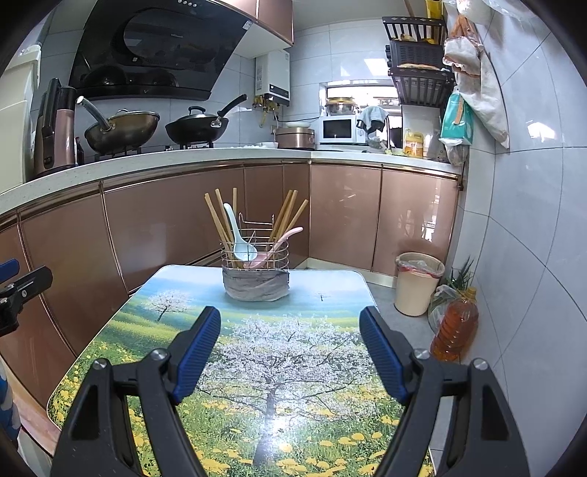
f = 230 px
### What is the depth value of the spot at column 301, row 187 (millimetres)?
1271 mm

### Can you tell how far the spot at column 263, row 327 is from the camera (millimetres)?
400 mm

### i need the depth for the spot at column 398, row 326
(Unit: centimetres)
98.0 cm

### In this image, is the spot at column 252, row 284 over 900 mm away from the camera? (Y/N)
N

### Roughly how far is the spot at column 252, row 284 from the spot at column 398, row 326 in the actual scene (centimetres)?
87.2 cm

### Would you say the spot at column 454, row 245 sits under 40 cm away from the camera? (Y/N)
N

